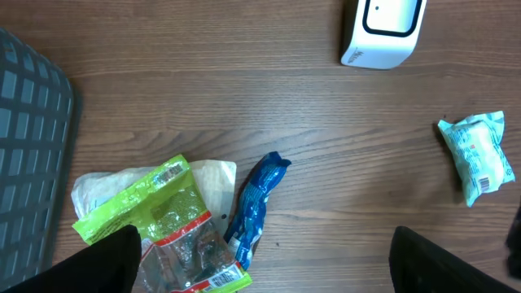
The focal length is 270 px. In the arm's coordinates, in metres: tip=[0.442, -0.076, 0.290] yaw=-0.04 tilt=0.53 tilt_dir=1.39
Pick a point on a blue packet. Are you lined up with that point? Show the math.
Blue packet: at (256, 203)
Where the gripper would land: (244, 183)
Gap right in the picture ≈ 0.016 m
Gap up in the picture ≈ -0.024 m
Picture right, in the arm's axes = (cos(yaw), sin(yaw)) = (cos(-0.04), sin(-0.04)) = (0.999, -0.040)
Picture up, in the arm's axes = (-sin(yaw), cos(yaw)) = (0.040, 0.999)
Move = gap right * picture right + gap up * picture up = 0.016 * (0.999, -0.040) + (-0.024) * (0.040, 0.999) = (0.015, -0.025) m
New position = tip + move = (0.442, -0.076) + (0.015, -0.025) = (0.457, -0.101) m
Length of the move = sqrt(0.015^2 + (-0.025)^2) = 0.029 m
Lined up (within 0.02 m)? 0.029 >= 0.02, so no
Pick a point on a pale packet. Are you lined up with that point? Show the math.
Pale packet: at (213, 181)
Where the gripper would land: (244, 183)
Gap right in the picture ≈ -0.043 m
Gap up in the picture ≈ 0.003 m
Picture right, in the arm's axes = (cos(yaw), sin(yaw)) = (cos(-0.04), sin(-0.04)) = (0.999, -0.040)
Picture up, in the arm's axes = (-sin(yaw), cos(yaw)) = (0.040, 0.999)
Move = gap right * picture right + gap up * picture up = -0.043 * (0.999, -0.040) + 0.003 * (0.040, 0.999) = (-0.043, 0.005) m
New position = tip + move = (0.442, -0.076) + (-0.043, 0.005) = (0.399, -0.071) m
Length of the move = sqrt((-0.043)^2 + 0.005^2) = 0.043 m
Lined up (within 0.02 m)? 0.043 >= 0.02, so no
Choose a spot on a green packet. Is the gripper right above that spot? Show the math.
Green packet: at (155, 207)
Where the gripper would land: (244, 183)
Gap right in the picture ≈ -0.107 m
Gap up in the picture ≈ -0.025 m
Picture right, in the arm's axes = (cos(yaw), sin(yaw)) = (cos(-0.04), sin(-0.04)) = (0.999, -0.040)
Picture up, in the arm's axes = (-sin(yaw), cos(yaw)) = (0.040, 0.999)
Move = gap right * picture right + gap up * picture up = -0.107 * (0.999, -0.040) + (-0.025) * (0.040, 0.999) = (-0.108, -0.021) m
New position = tip + move = (0.442, -0.076) + (-0.108, -0.021) = (0.334, -0.097) m
Length of the move = sqrt((-0.108)^2 + (-0.021)^2) = 0.110 m
Lined up (within 0.02 m)? 0.110 >= 0.02, so no
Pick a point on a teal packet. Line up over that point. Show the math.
Teal packet: at (479, 156)
Where the gripper would land: (244, 183)
Gap right in the picture ≈ 0.328 m
Gap up in the picture ≈ 0.042 m
Picture right, in the arm's axes = (cos(yaw), sin(yaw)) = (cos(-0.04), sin(-0.04)) = (0.999, -0.040)
Picture up, in the arm's axes = (-sin(yaw), cos(yaw)) = (0.040, 0.999)
Move = gap right * picture right + gap up * picture up = 0.328 * (0.999, -0.040) + 0.042 * (0.040, 0.999) = (0.329, 0.029) m
New position = tip + move = (0.442, -0.076) + (0.329, 0.029) = (0.771, -0.047) m
Length of the move = sqrt(0.329^2 + 0.029^2) = 0.330 m
Lined up to begin with (within 0.02 m)? 0.330 >= 0.02, so no
